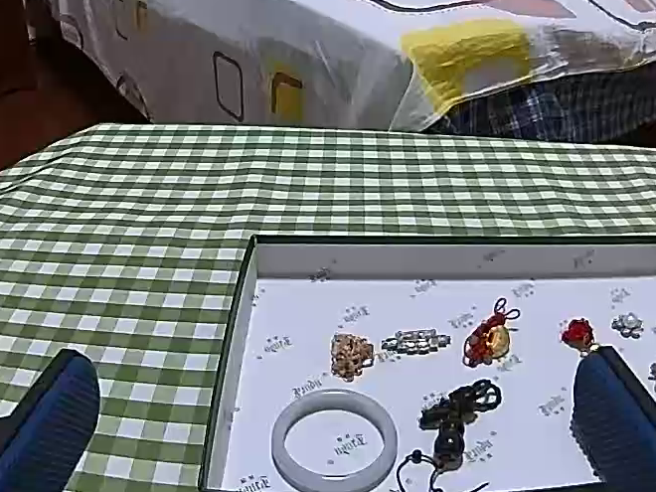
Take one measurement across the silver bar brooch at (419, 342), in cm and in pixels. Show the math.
True size ≈ 4.4 cm
Endpoints: (382, 342), (449, 342)
Size in pixels = 449 − 382 = 67 px
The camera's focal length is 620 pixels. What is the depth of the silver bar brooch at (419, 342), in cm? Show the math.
Distance = focal length × true size / size in pixels = 620 × 4.4 / 67 = 40.7 cm
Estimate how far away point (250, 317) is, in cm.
41.0
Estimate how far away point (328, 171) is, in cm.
61.6
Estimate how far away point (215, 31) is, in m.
0.998
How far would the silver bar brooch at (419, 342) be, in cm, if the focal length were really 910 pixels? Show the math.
Distance = focal length × true size / size in pixels = 910 × 4.4 / 67 = 59.8 cm
